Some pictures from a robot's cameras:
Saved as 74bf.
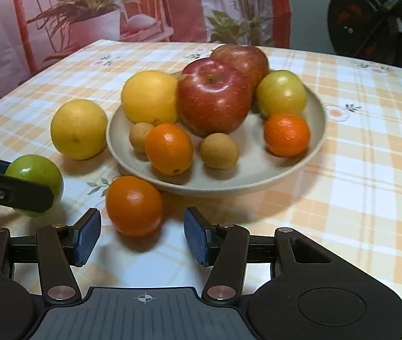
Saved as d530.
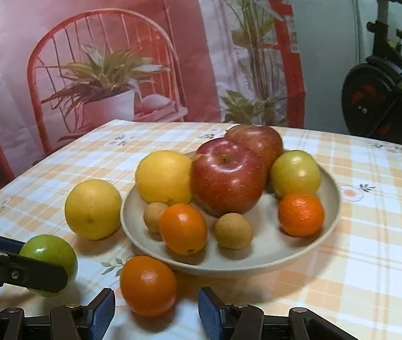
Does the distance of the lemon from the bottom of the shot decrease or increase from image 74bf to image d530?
decrease
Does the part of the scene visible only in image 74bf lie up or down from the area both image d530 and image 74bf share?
down
